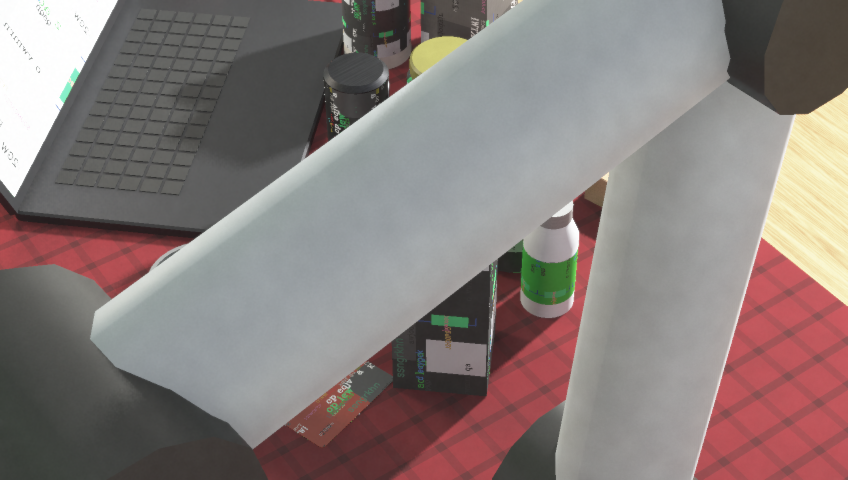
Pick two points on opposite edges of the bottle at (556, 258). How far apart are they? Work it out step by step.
Real span ≈ 4.2 cm
Edges: (522, 256), (576, 260)
Apparent span = √((576 − 522)² + (260 − 256)²) = 54 px
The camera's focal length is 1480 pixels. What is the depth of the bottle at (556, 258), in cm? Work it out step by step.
Depth = focal length × real span ÷ apparent span = 1480 × 4.2 ÷ 54 = 115.1 cm
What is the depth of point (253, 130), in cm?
133.6
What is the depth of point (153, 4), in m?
1.480
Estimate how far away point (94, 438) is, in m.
0.518
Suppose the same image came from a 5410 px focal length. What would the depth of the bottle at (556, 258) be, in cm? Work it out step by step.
Depth = focal length × real span ÷ apparent span = 5410 × 4.2 ÷ 54 = 420.8 cm
